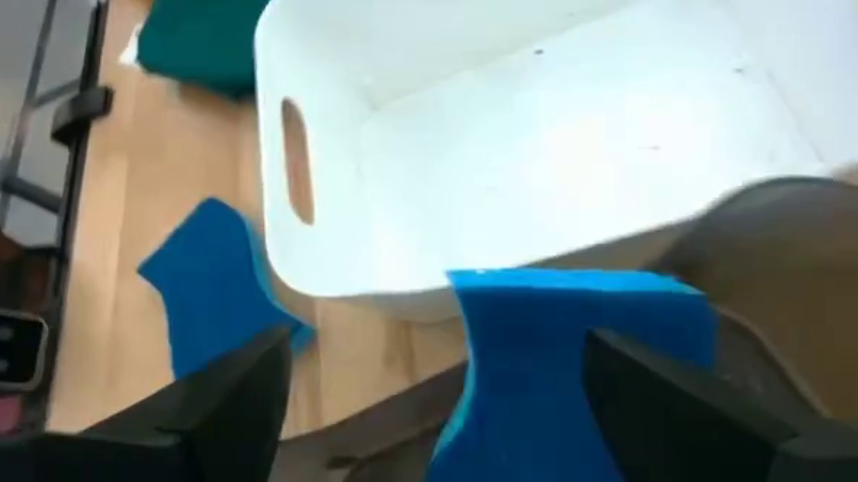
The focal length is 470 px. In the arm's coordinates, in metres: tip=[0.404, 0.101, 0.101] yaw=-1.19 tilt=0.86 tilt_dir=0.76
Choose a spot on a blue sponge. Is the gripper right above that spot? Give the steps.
Blue sponge: pixel (566, 349)
Going straight down, the gripper lands at: (459, 359)
Error right in the image ≈ 0.026 m
Error up in the image ≈ 0.001 m
Image right, in the arm's axes = (cos(yaw), sin(yaw)) = (cos(-1.19), sin(-1.19)) = (0.372, -0.928)
Image up, in the arm's axes = (-sin(yaw), cos(yaw)) = (0.928, 0.372)
Move = error right · image right + error up · image up = 0.026 · (0.372, -0.928) + 0.001 · (0.928, 0.372) = (0.011, -0.024) m
Goal = tip + move = (0.404, 0.101) + (0.011, -0.024) = (0.415, 0.077) m
Distance to move = √(0.011² + (-0.024)²) = 0.026 m
Lined up (within 0.02 m)? 0.026 ≥ 0.02, so no
